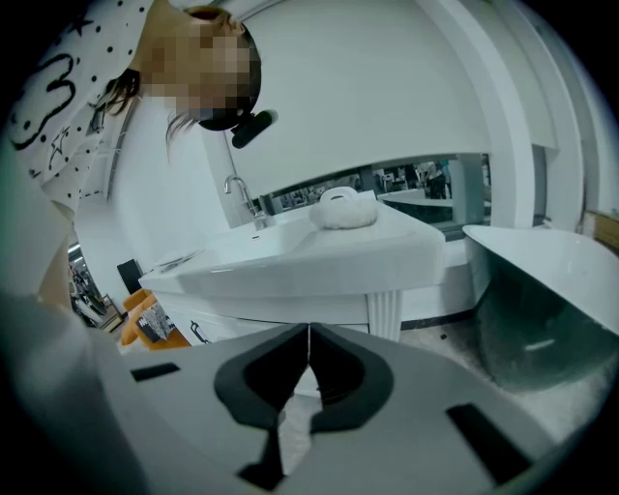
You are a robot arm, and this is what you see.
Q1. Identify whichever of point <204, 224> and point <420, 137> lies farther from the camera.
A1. point <204, 224>

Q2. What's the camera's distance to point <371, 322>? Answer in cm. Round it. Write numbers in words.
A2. nineteen centimetres

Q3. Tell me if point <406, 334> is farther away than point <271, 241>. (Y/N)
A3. Y

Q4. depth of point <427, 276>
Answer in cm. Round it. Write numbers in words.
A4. eleven centimetres

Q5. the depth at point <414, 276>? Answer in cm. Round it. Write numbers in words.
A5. eleven centimetres

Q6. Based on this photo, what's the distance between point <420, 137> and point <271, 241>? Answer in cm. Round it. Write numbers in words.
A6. eighty-five centimetres

